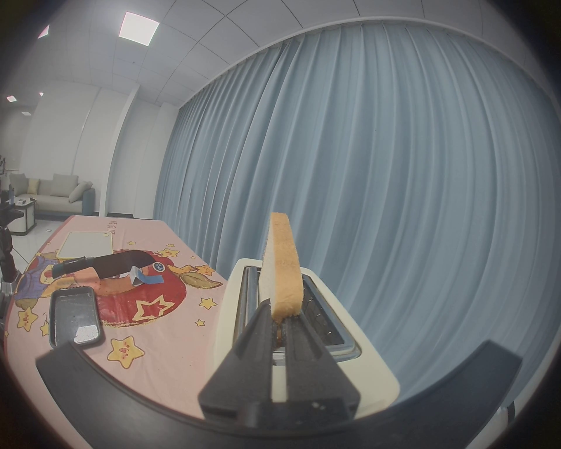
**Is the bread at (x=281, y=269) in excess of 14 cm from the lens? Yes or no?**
No

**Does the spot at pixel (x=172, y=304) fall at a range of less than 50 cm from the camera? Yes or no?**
Yes

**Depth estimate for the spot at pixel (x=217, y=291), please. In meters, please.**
About 0.364 m from the camera.

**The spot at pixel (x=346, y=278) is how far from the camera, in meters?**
The spot at pixel (x=346, y=278) sits about 0.664 m away.

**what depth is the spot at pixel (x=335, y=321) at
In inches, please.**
I'd estimate 5.0 in.

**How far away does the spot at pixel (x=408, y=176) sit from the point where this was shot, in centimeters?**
That's 53.8 cm.

